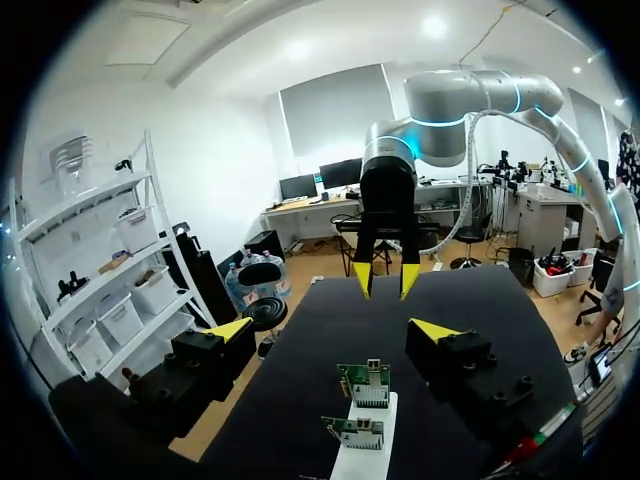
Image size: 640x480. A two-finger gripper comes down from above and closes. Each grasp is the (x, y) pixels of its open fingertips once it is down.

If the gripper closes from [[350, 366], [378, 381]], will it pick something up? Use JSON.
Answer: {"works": false, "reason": "slips"}

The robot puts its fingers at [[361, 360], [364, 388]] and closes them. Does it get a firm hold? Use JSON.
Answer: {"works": true}

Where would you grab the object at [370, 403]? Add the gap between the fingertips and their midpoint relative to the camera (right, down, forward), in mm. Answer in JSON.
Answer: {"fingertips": [[335, 377], [394, 371]], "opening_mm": 76, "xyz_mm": [44, 165, 226]}

